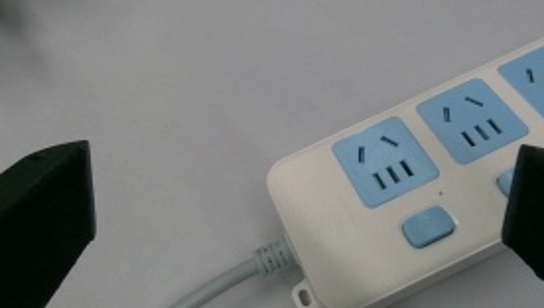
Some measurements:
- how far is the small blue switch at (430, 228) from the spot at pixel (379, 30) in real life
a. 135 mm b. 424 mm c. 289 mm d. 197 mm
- a
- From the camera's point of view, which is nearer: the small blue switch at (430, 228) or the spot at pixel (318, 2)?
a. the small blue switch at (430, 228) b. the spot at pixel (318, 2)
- a
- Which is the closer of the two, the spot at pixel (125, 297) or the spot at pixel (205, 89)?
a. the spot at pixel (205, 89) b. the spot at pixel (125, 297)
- b
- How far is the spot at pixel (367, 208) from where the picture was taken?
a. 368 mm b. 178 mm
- b
